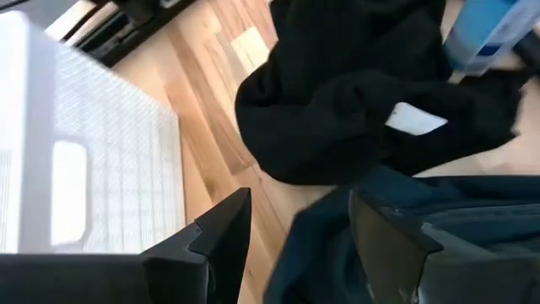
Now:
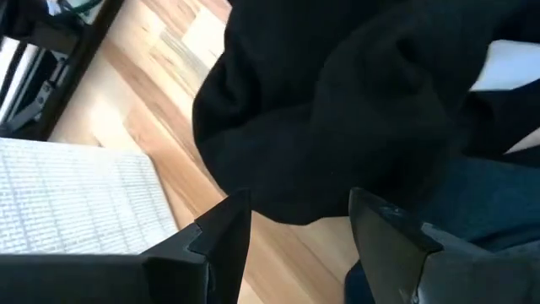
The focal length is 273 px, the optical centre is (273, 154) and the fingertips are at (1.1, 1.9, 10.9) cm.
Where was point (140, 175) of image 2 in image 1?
[169, 126]
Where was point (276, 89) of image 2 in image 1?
[289, 93]
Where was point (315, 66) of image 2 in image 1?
[314, 87]
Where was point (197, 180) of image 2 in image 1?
[208, 143]
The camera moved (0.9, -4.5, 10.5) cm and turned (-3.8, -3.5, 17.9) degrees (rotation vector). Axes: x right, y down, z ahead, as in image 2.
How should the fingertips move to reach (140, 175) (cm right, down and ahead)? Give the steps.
In image 1: (169, 126)
Lens distortion: small
Corrected for the turn = (169, 126) rotated by (3.8, 3.5, -17.9) degrees = (181, 139)
Disparity in x = 181 - 140 = 41 px
Pixels from centre = 181 - 273 = -92 px
Depth = (focal length · move right - pixels from centre · move ahead) / disparity = (273 · 0.9 - (-92) · 10.5) / 41 = (245.7 - (-966)) / 41 = 1211.7 / 41 = 29.6 cm
Right of the camera = (x - centre x) · depth / focal length = (140 - 273) · 29.6 / 273 = -14.4 cm
Down from the camera = (y - centre y) · depth / focal length = (175 - 154) · 29.6 / 273 = 2.3 cm
From the fingertips = (right, down, depth) - fingertips = (-14.4, 2.3, 29.6) - (1.1, 1.9, 10.9) = (-15.5, 0.4, 18.7) cm
Is that point where the fingertips would close? no
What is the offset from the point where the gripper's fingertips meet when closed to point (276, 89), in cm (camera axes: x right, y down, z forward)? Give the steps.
In image 1: (289, 93)
Lens distortion: small, but there's too little parallax to triangulate reliably
Depth ≈ 15.4 cm
Right of the camera = (x - centre x) · depth / focal length = (276 - 273) · 15.4 / 273 = 0.2 cm
Down from the camera = (y - centre y) · depth / focal length = (89 - 154) · 15.4 / 273 = -3.7 cm
From the fingertips = (right, down, depth) - fingertips = (0.2, -3.7, 15.4) - (1.1, 1.9, 10.9) = (-0.9, -5.6, 4.5) cm
Is that point where the fingertips would close? no
